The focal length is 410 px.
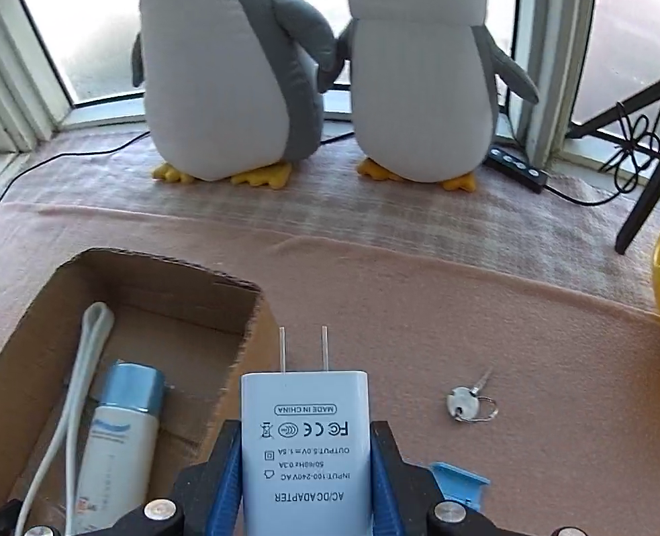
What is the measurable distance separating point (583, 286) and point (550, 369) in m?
0.086

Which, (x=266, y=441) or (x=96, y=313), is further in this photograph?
(x=96, y=313)

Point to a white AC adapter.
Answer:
(304,451)

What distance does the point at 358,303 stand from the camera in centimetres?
28.3

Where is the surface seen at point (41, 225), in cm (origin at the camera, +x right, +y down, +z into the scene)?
(-32.9, -6.1, 39.5)

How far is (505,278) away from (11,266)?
482 millimetres

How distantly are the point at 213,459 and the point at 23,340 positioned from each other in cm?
23.0

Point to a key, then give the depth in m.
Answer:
(467, 400), 0.227 m

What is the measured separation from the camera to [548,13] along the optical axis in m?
0.263

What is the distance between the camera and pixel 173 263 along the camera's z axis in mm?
235

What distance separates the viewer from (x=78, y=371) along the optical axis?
24.5cm

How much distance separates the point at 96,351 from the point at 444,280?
0.836ft

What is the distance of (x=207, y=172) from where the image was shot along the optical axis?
0.378 meters

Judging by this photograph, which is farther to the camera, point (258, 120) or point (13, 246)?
point (13, 246)

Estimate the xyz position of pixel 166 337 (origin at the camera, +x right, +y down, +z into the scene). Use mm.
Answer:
(-115, 47, 273)

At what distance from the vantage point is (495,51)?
26.9cm

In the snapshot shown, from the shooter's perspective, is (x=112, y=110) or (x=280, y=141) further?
(x=112, y=110)

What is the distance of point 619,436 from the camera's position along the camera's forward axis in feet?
0.658

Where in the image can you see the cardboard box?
(236, 343)

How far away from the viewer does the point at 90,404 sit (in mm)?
244
